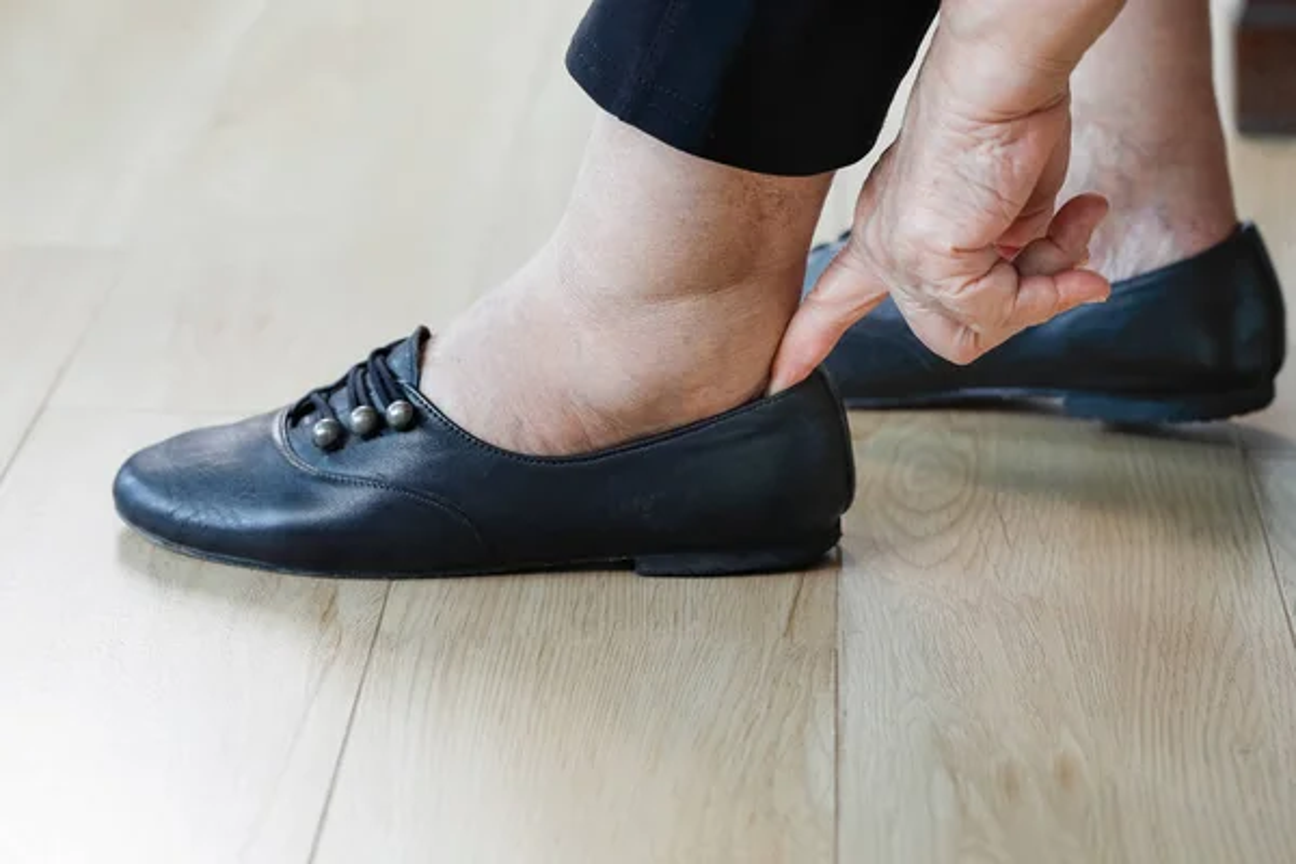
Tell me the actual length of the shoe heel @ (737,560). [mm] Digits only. 70
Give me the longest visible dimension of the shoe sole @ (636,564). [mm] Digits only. 246
